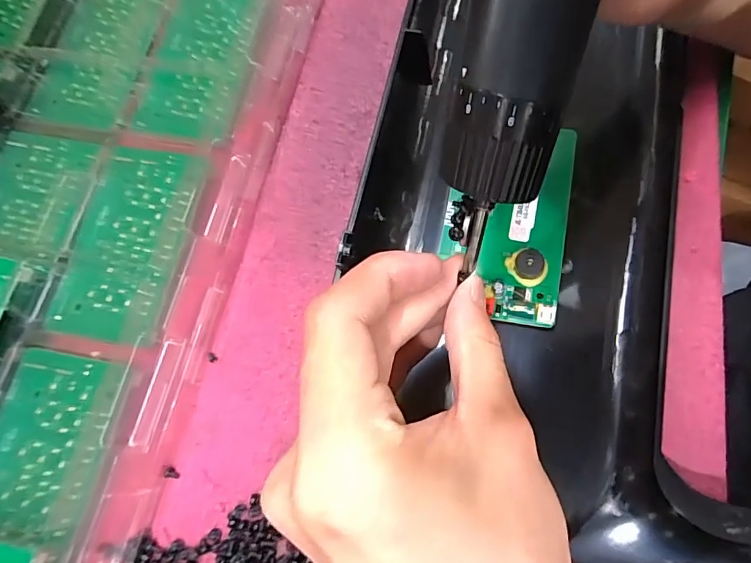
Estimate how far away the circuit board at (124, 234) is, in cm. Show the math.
Edges: (160, 150), (93, 340)
True size ≈ 10.7 cm
Size in pixels = sqrt((160 - 93)^2 + (340 - 150)^2) = 201 px
Focal length ≈ 480 px
Distance = focal length * true size / size in pixels = 480 * 10.7 / 201 = 25.6 cm
